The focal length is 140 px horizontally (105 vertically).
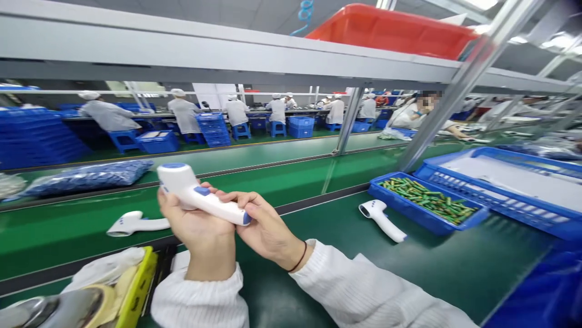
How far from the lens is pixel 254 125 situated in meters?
4.83

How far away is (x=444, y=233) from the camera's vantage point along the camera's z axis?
0.36m

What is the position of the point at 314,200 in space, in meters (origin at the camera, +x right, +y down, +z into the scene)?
(0.103, 0.162, 0.502)

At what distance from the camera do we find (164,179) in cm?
19.0

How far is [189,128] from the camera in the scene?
3.48m

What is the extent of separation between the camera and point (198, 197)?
19.7 cm

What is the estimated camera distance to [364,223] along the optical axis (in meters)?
0.42

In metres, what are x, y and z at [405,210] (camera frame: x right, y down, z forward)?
(0.363, 0.179, 0.424)

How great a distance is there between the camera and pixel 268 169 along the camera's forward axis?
65.6 cm

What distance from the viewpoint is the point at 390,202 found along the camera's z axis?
458mm

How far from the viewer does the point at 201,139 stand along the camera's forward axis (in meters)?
3.31

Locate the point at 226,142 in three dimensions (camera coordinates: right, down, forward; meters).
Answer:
(-1.398, -0.720, 3.325)
